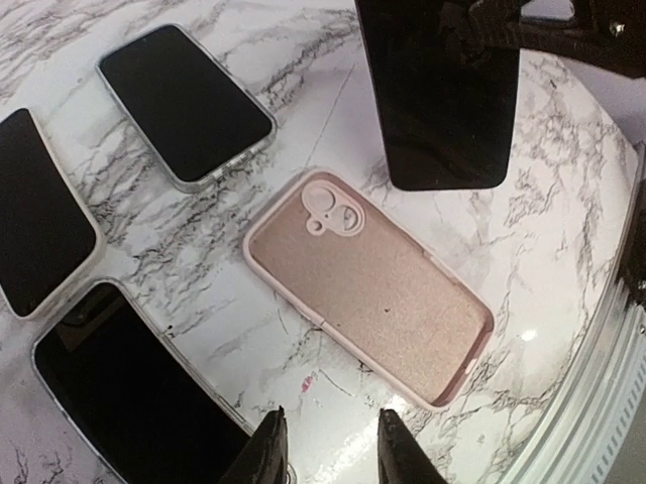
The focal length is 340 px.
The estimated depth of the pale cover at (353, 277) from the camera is 19.4 centimetres.
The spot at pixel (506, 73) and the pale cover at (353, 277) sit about 13.5 centimetres from each other.
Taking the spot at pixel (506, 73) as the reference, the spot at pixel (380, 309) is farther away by 6.3 centimetres.
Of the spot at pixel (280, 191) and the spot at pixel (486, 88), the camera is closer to the spot at pixel (486, 88).
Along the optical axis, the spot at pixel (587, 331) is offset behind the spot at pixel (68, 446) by 9.6 centimetres.
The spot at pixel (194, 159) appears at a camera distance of 18.5 centimetres.
